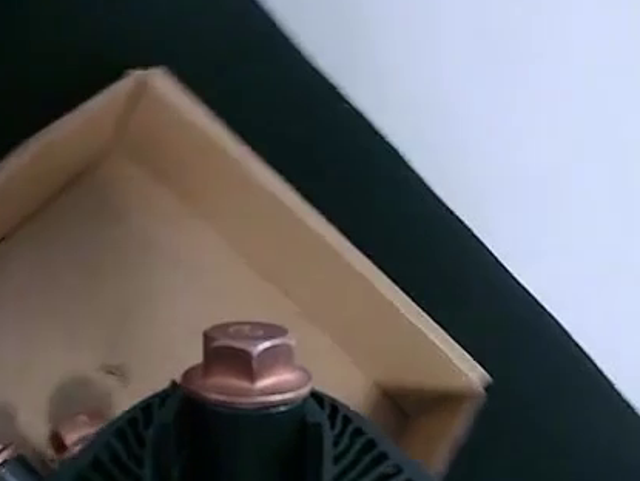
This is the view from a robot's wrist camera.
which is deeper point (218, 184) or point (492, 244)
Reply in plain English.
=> Looks like point (492, 244).
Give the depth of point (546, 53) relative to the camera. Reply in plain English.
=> Roughly 0.269 metres from the viewpoint.
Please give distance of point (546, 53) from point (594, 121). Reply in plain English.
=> That's roughly 0.032 metres.
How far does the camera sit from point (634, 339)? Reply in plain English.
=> The depth is 0.323 metres.
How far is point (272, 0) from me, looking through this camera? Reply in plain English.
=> About 0.315 metres.
